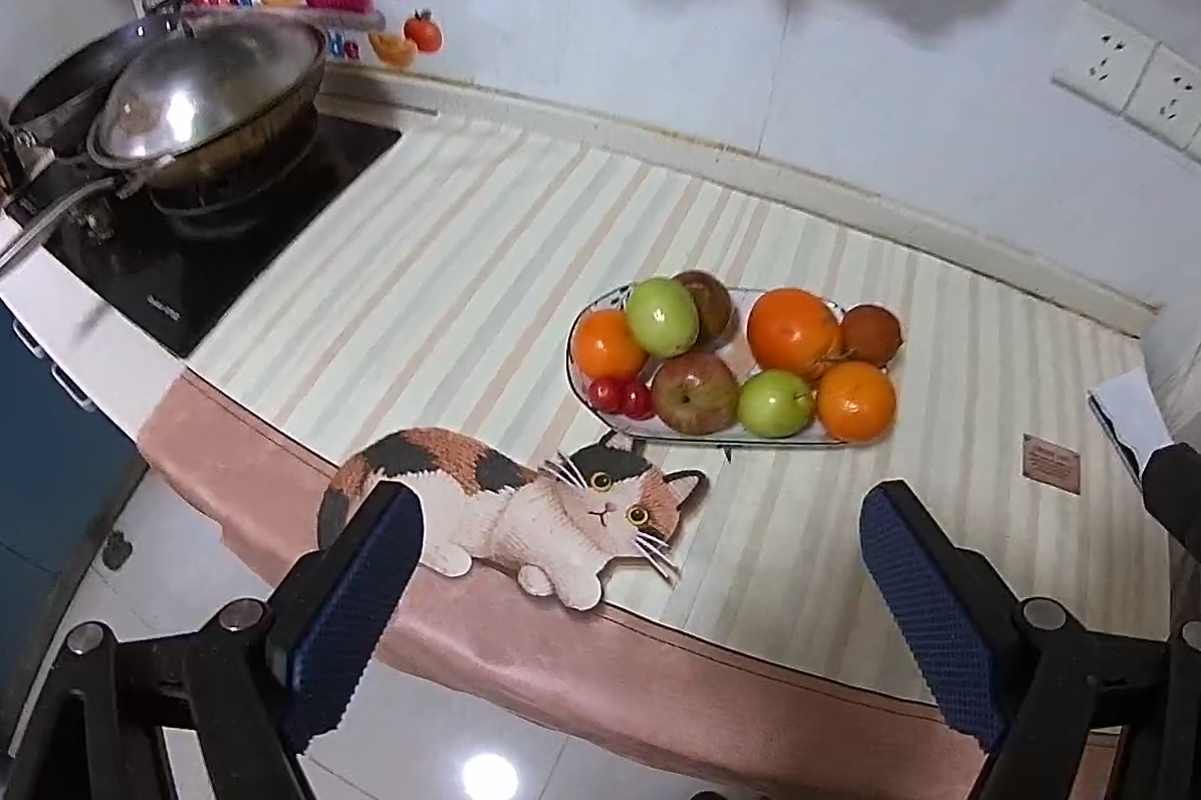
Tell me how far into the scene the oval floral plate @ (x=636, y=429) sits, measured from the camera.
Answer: about 46.6 centimeters
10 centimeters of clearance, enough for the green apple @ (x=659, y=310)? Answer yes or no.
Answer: yes
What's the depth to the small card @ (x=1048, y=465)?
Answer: about 48.2 centimeters
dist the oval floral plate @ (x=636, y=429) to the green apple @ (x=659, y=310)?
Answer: about 9.3 centimeters
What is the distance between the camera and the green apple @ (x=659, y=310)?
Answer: about 45.0 centimeters
